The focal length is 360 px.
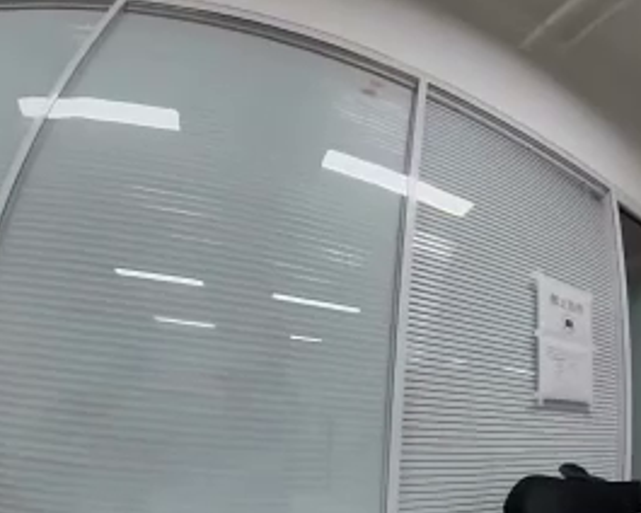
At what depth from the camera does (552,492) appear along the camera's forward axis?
24.23 inches

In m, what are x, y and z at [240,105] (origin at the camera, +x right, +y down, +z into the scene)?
(-0.261, -0.481, 1.241)

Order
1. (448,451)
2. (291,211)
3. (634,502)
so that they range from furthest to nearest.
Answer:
(291,211), (448,451), (634,502)

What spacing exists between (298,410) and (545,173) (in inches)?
58.51

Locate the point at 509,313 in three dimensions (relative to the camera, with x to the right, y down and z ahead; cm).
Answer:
(65.1, 17.4, 116.0)

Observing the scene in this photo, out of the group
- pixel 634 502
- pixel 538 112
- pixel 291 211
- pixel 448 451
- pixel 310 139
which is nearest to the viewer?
pixel 634 502

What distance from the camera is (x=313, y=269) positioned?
3.487 feet

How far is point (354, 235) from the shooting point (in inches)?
44.72

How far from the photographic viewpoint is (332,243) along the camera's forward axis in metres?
1.11

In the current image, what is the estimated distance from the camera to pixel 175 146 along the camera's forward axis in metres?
1.13

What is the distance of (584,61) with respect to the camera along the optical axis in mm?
1972

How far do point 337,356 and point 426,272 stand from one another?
408 millimetres

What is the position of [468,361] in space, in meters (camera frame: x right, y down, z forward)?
(0.455, 0.318, 1.049)

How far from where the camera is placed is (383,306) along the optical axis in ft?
3.48

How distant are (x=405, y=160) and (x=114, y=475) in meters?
1.26

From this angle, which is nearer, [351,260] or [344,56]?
[351,260]

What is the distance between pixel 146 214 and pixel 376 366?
2.446ft

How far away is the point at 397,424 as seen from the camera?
35.26 inches

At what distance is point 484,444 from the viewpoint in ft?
3.09

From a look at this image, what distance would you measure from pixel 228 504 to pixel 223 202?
0.79 m

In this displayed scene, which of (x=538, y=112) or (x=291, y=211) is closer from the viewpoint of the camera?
(x=291, y=211)

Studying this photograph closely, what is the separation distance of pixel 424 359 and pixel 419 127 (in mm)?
861

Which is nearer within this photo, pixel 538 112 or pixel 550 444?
pixel 550 444
